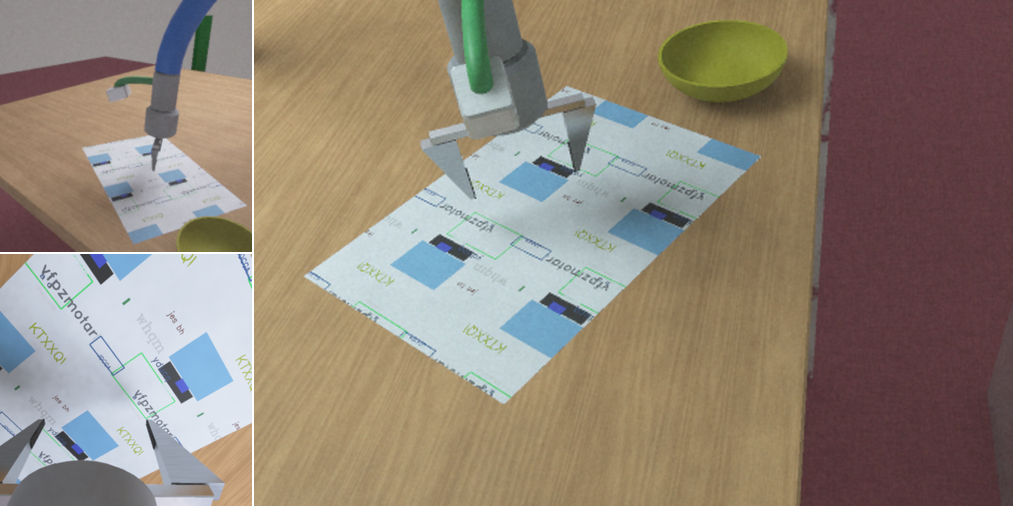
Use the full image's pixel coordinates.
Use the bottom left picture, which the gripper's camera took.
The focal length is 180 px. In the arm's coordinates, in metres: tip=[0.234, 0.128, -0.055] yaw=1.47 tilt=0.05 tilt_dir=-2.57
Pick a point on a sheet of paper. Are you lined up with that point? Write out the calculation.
Sheet of paper: at (110, 360)
Where the gripper would land: (98, 405)
Offset right in the picture ≈ 0.010 m
Offset up in the picture ≈ 0.042 m
Picture right, in the arm's axes = (cos(yaw), sin(yaw)) = (cos(1.47), sin(1.47)) = (0.101, 0.995)
Picture up, in the arm's axes = (-sin(yaw), cos(yaw)) = (-0.995, 0.101)
Move = offset right × picture right + offset up × picture up = 0.010 × (0.101, 0.995) + 0.042 × (-0.995, 0.101) = (-0.041, 0.014) m
Goal = tip + move = (0.234, 0.128) + (-0.041, 0.014) = (0.193, 0.142) m
Distance to move = √((-0.041)² + 0.014²) = 0.043 m
Lined up (within 0.02 m)? 0.043 ≥ 0.02, so no
